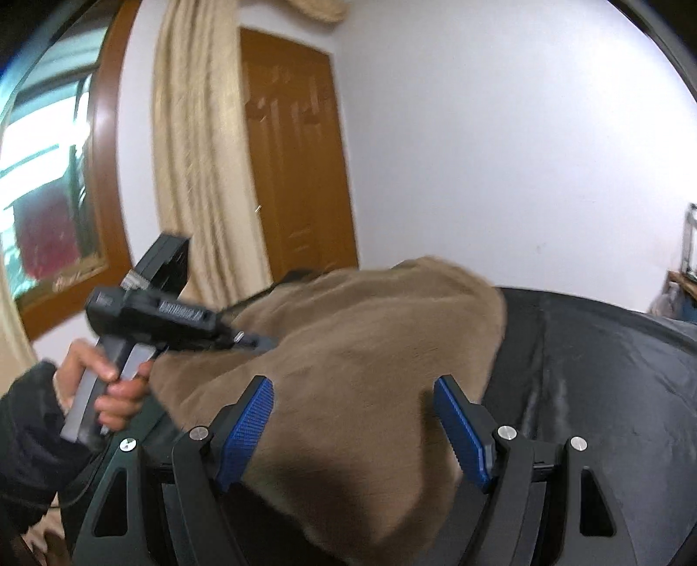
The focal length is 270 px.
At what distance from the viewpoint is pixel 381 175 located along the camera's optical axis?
1.545 meters

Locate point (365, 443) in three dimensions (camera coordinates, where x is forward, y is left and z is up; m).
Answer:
(0.102, -0.005, -0.057)

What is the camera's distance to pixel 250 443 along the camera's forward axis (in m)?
0.086

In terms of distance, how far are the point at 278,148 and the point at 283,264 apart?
65.6 cm

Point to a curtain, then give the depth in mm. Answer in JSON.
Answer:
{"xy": [195, 153], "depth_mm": 735}

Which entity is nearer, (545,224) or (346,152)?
(545,224)

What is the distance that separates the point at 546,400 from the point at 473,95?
153.5cm

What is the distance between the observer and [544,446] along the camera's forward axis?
6.4cm

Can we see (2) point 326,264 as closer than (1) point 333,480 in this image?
No

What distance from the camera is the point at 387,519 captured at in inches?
3.22

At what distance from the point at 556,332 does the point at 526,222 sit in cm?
114.3

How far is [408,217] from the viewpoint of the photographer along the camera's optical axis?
156.9 centimetres

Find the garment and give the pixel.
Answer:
(357,348)

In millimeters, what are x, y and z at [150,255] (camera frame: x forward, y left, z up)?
(140, 136, 36)

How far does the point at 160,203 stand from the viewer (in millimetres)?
758

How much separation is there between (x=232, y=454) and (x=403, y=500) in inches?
2.70

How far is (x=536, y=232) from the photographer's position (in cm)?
113.7

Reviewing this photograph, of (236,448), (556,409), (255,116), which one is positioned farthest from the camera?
(255,116)

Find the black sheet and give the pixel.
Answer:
(610, 383)

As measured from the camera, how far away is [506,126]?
3.231 ft
